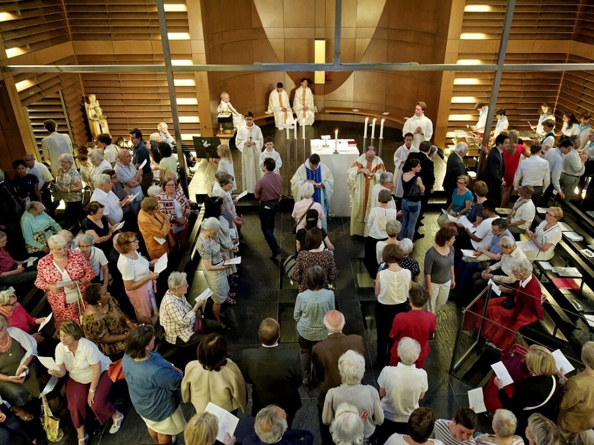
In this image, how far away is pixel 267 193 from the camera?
6200 millimetres

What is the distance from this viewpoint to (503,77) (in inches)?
428

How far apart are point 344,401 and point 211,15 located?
32.8 feet

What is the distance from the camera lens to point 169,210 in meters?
5.82

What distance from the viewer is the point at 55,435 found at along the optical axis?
4.04 m

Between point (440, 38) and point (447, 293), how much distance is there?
775 centimetres

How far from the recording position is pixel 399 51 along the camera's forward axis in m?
12.0

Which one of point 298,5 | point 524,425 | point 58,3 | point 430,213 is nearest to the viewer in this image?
point 524,425

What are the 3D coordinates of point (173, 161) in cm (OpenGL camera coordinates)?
(-190, 94, -709)

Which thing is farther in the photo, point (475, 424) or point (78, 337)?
point (78, 337)

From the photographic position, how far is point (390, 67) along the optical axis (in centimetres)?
651

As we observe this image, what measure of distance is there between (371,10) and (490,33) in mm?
3481

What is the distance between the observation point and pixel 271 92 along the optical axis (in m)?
12.4

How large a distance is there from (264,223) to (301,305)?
8.44ft

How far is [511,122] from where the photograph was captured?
1135 cm

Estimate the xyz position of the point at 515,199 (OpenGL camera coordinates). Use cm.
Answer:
(393, 41, -804)

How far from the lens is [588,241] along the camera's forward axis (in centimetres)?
668

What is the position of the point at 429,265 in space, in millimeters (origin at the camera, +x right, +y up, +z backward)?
(1339, -437, -4532)

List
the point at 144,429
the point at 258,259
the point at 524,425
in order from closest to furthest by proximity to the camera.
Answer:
the point at 524,425
the point at 144,429
the point at 258,259

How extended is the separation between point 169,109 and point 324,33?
15.4 feet

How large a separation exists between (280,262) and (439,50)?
7.05 meters

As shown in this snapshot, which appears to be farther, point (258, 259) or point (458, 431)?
point (258, 259)
